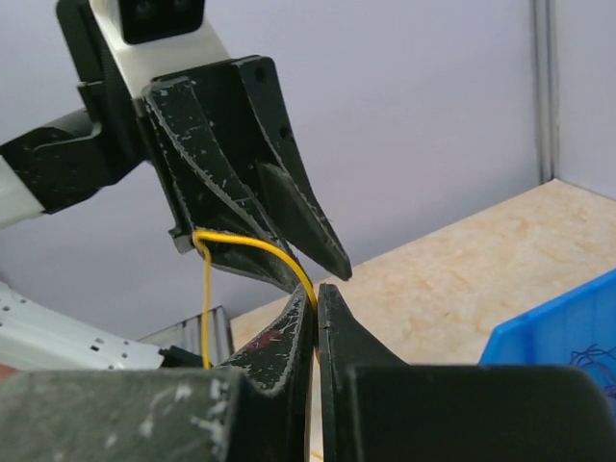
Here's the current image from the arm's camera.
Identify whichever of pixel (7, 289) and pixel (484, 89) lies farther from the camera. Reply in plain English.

Pixel (484, 89) sits farther back.

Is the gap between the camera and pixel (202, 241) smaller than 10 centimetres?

No

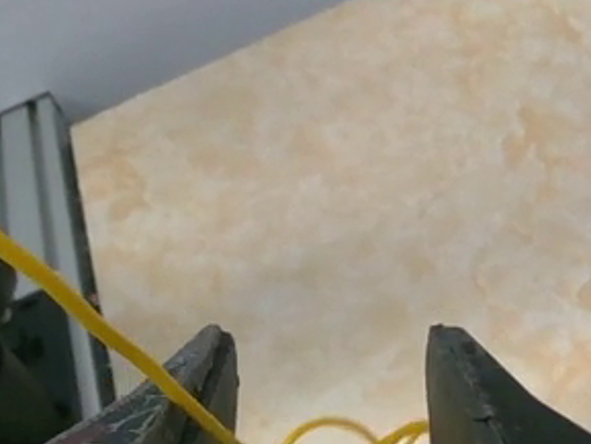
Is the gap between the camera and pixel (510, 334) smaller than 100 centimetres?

Yes

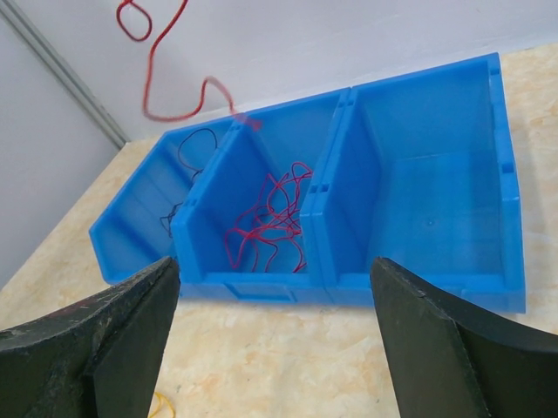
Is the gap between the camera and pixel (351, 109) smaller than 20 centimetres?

No

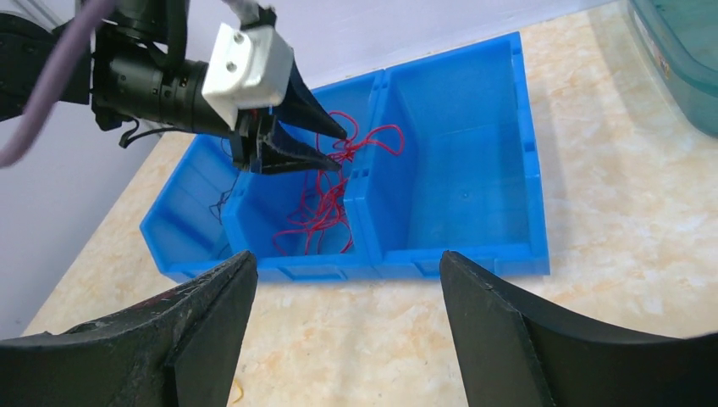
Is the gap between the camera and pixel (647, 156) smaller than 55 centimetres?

Yes

